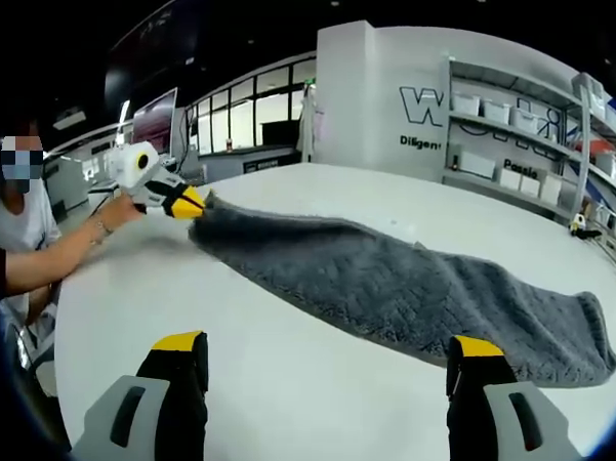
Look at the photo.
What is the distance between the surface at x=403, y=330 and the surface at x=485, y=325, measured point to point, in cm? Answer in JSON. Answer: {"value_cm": 9.2}
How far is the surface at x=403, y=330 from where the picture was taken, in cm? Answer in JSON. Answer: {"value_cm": 16.7}
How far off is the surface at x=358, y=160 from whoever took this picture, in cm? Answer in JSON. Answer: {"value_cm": 254.6}
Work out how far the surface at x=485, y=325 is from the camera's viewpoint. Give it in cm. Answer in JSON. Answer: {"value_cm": 14.5}
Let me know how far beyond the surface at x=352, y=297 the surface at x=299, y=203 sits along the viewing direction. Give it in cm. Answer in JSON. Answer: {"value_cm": 30.5}
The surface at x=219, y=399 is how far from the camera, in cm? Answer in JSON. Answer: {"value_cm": 11.6}
